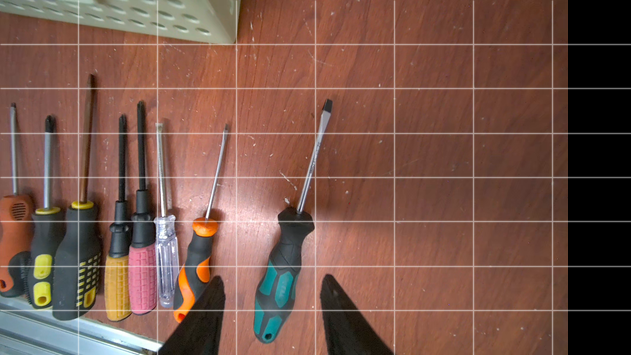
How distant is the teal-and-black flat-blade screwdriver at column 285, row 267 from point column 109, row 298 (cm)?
~15.1 centimetres
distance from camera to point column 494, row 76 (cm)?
~13.3 centimetres
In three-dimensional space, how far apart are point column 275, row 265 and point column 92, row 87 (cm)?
~18.9 centimetres
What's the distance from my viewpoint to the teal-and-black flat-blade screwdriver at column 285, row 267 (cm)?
~14.2 centimetres
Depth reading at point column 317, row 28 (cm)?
~13.7 centimetres
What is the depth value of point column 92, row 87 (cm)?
~15.4 centimetres
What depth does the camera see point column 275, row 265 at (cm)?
~14.4 centimetres
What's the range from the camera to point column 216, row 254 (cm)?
~17.2 centimetres
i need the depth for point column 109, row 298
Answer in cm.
~16.5 centimetres
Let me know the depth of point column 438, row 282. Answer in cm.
~15.8 centimetres
